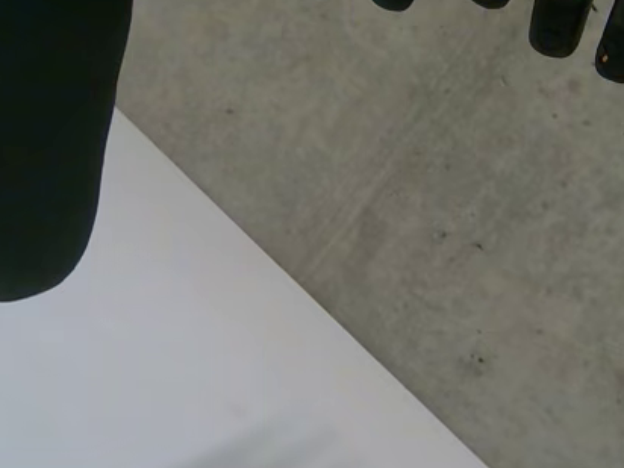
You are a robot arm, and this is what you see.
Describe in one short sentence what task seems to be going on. No clear task can be made out, as the gripper isn't visibly holding anything.
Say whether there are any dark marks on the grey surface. Yes, a few small ones.
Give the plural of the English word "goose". Geese
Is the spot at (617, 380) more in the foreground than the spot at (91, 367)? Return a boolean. false
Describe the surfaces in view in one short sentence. A smooth white surface with a straight edge meets a mottled grey surface that looks like concrete.
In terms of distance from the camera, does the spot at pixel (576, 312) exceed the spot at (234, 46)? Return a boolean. false
